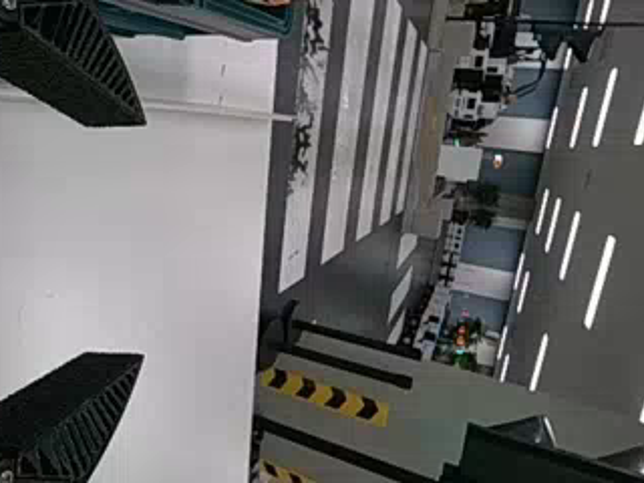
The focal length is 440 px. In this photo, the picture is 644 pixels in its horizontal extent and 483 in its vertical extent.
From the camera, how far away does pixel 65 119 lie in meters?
0.338

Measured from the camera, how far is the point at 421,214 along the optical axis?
6.787 metres

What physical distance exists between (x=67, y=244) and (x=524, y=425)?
6.289 ft

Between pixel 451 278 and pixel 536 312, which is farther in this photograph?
pixel 451 278

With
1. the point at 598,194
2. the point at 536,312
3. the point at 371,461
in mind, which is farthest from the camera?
the point at 536,312

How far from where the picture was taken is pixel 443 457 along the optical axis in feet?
7.781

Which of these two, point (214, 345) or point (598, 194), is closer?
point (214, 345)

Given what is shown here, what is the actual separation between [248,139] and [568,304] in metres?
7.836

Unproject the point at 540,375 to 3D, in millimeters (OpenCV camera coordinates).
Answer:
(3945, 2431, 8090)

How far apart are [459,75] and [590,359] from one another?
18.115 ft

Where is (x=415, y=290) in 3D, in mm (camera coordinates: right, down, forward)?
(2173, 1156, 10375)

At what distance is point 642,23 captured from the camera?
5.727 metres

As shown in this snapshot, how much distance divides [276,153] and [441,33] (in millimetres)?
4676

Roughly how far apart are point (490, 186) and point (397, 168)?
10086 millimetres

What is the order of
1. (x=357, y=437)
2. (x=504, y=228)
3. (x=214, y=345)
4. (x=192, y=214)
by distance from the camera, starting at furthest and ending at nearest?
(x=504, y=228), (x=357, y=437), (x=214, y=345), (x=192, y=214)

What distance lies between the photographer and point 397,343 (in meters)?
8.961

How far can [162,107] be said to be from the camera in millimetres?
397

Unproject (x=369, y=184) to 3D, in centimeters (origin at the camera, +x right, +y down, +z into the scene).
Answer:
(45.9, -56.9, 435.0)

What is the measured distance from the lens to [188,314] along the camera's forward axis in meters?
0.541

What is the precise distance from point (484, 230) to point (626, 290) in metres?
10.139

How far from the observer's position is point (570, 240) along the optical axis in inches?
316.14

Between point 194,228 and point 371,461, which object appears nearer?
point 194,228

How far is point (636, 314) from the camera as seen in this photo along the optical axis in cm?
450.5
